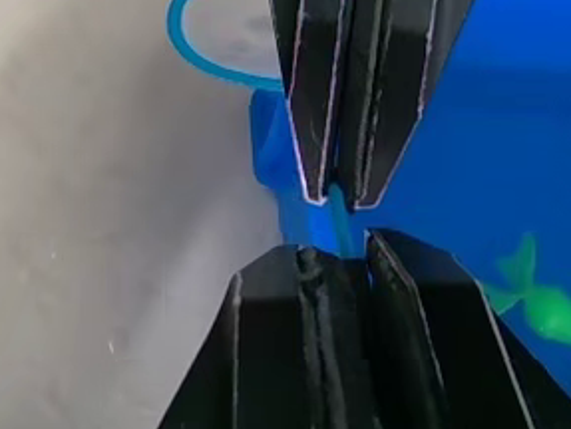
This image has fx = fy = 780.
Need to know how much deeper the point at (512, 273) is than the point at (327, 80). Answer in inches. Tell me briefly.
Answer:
5.7 inches.
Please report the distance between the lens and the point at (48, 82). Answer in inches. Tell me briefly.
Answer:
Approximately 11.1 inches.
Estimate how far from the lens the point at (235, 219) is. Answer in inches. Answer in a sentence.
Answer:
Its depth is about 10.4 inches.
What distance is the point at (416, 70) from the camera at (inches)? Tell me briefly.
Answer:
4.3 inches or so.
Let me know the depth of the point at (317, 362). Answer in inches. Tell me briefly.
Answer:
Maybe 2.7 inches.
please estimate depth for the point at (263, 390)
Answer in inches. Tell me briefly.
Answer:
Roughly 2.6 inches from the viewpoint.
